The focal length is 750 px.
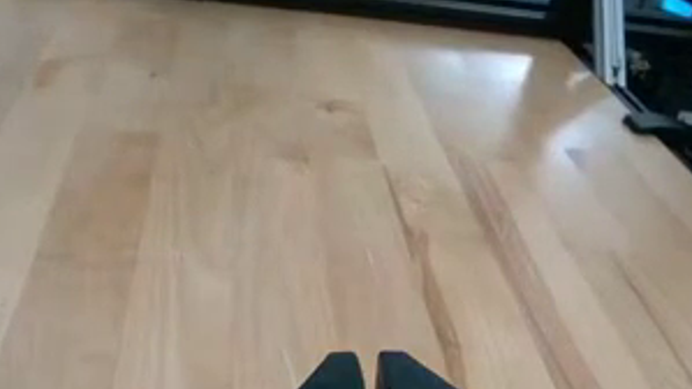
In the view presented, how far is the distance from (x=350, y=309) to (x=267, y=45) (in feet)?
1.135

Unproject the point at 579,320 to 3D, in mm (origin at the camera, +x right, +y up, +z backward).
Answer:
(114, -62, -368)

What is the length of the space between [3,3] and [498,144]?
0.424 m

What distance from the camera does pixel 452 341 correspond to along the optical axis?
0.339 metres

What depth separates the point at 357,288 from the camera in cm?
36.2

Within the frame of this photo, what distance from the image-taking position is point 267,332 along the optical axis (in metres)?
0.323

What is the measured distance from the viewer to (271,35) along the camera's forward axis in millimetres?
656

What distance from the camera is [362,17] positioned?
0.741 meters

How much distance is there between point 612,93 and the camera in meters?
0.666

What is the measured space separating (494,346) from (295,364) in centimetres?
9.4

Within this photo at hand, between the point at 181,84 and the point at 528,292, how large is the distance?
0.292m

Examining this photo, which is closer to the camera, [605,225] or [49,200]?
[49,200]

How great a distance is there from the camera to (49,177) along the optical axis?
0.406 meters

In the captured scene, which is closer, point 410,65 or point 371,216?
point 371,216

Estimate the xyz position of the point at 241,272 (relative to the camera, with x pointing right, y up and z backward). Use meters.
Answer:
(-0.051, -0.038, -0.358)

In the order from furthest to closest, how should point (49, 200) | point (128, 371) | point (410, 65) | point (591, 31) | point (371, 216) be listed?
point (591, 31)
point (410, 65)
point (371, 216)
point (49, 200)
point (128, 371)

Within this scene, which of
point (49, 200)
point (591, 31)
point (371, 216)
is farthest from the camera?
point (591, 31)

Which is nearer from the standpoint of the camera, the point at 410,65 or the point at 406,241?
the point at 406,241

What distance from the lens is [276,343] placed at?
31.8 cm

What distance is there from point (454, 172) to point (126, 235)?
0.709 feet

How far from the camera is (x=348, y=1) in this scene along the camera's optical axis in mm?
741

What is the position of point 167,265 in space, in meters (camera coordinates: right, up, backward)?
(-0.086, -0.034, -0.354)

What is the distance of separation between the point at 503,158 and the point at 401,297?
191 millimetres
